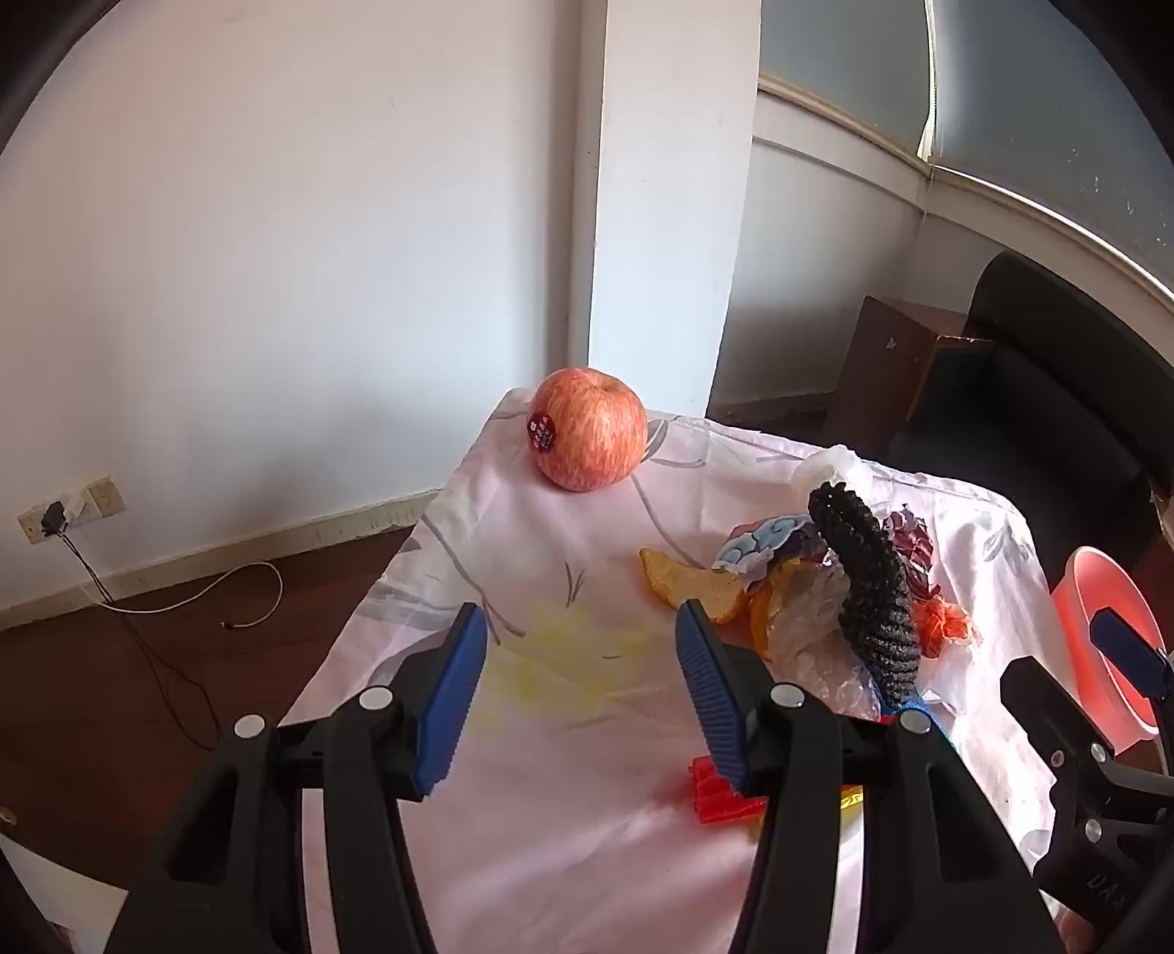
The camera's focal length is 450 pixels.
The true width of the red apple is 77 mm.
Of the pale flowered cloth at x=560, y=836 and the red apple, the one in front from the camera's view is the pale flowered cloth.
